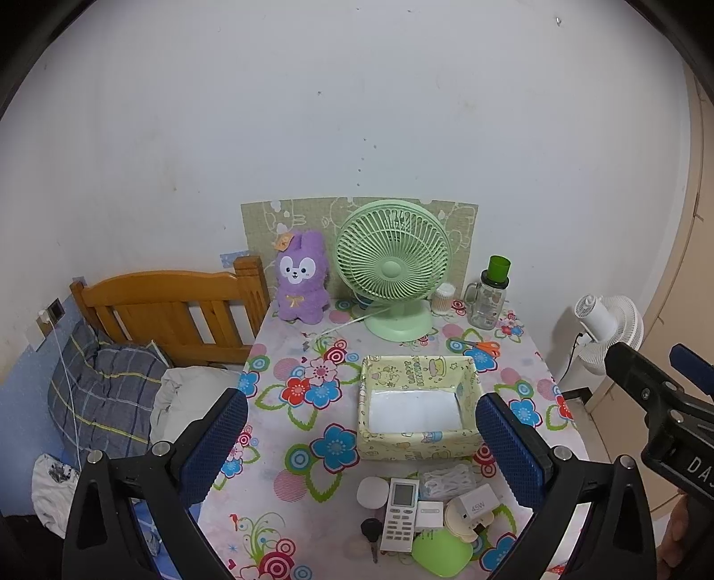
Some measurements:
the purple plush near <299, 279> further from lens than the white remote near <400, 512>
Yes.
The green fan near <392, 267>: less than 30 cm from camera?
No.
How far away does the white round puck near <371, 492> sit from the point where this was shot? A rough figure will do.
35 cm.
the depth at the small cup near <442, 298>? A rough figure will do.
68 cm.
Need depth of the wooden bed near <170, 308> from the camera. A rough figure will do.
75 cm.
